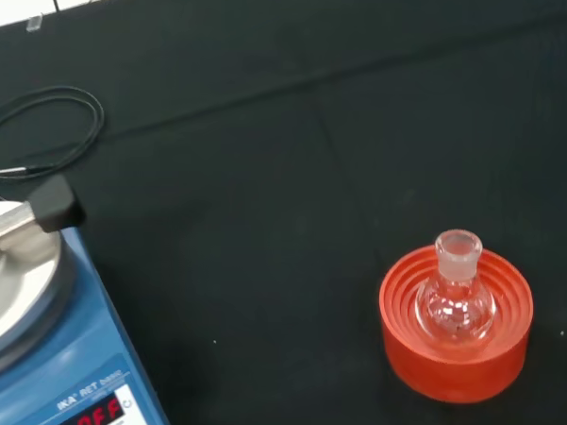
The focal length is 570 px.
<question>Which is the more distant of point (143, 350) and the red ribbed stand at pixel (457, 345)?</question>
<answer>point (143, 350)</answer>
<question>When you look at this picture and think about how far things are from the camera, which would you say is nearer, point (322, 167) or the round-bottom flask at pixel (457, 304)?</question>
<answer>round-bottom flask at pixel (457, 304)</answer>
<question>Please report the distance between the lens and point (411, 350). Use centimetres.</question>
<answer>35.1</answer>
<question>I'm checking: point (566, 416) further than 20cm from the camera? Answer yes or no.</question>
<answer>Yes</answer>
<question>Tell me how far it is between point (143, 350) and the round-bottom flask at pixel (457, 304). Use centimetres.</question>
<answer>23.6</answer>
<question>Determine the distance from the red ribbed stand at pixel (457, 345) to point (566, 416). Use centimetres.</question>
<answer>8.0</answer>
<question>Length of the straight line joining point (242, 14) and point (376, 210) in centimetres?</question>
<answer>39.5</answer>
